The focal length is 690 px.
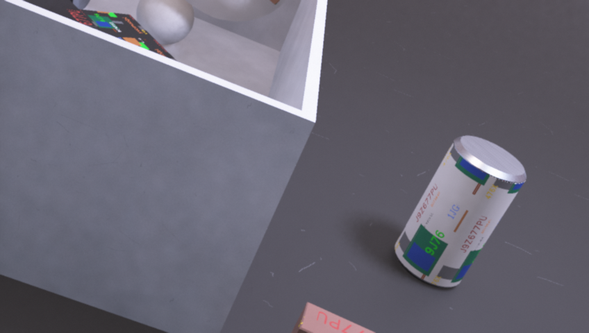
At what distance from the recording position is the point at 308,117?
0.37m

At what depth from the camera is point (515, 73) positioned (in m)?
1.42

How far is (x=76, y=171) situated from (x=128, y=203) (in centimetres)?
3.4

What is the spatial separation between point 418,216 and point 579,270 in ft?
0.84

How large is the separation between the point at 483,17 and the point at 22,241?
161.0cm

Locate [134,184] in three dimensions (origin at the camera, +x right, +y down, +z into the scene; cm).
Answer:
(-9.0, 1.0, 39.0)

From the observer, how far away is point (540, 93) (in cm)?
135.2

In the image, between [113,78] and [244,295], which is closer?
[113,78]

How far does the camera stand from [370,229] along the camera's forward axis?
0.65 meters

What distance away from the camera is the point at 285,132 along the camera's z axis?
1.211 ft

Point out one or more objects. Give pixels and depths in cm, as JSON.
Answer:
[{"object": "ball", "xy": [166, 19], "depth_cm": 78.1}, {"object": "can", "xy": [458, 211], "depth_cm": 56.6}]

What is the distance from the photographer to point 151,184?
1.277 feet

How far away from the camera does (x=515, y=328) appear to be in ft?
1.96

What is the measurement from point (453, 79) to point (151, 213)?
2.934 ft

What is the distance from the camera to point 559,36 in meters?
2.04

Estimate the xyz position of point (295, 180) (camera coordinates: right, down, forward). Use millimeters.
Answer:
(1, 13, 672)

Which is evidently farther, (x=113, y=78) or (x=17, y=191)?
(x=17, y=191)

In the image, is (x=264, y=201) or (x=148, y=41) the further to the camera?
(x=148, y=41)
